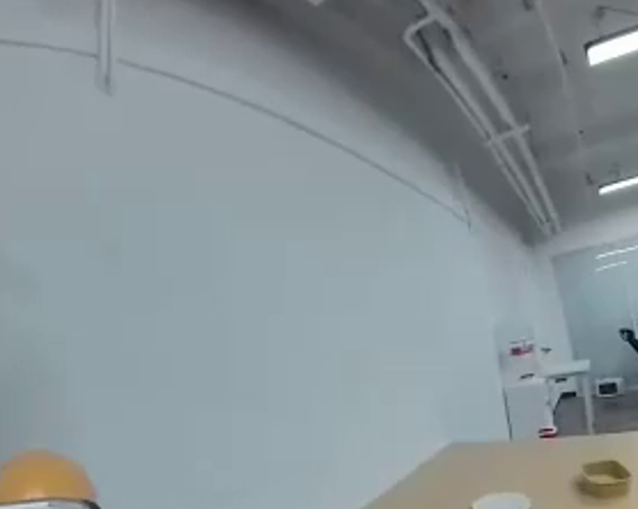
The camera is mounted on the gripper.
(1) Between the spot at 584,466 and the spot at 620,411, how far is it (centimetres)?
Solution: roughly 386.8 cm
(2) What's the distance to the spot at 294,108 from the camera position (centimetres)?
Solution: The spot at 294,108 sits about 136.6 cm away.
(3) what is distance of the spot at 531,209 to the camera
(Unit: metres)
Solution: The spot at 531,209 sits about 3.989 m away.
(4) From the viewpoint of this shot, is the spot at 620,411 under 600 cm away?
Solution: yes
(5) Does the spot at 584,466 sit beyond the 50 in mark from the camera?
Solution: no
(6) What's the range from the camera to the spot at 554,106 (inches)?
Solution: 143.2 in.
